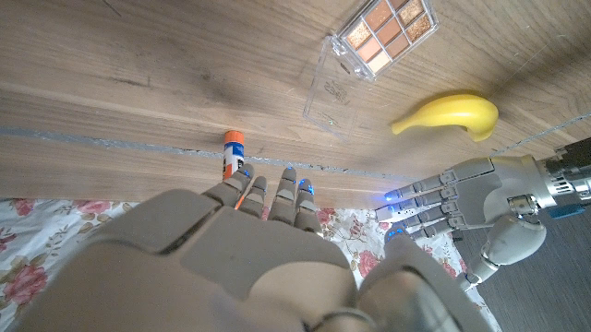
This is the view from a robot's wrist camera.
Question: I'd like the distance from the camera to the orange cap at pixel (234, 136).
Answer: 0.282 metres

Question: depth of the surface at (236, 153)
Answer: 0.273 metres

Question: Figure out whether the surface at (57, 130) or the surface at (452, 214) is nearer the camera.
Answer: The surface at (57, 130)

Question: Determine whether the surface at (438, 207) or the surface at (518, 296) is closer to the camera.
Answer: The surface at (438, 207)

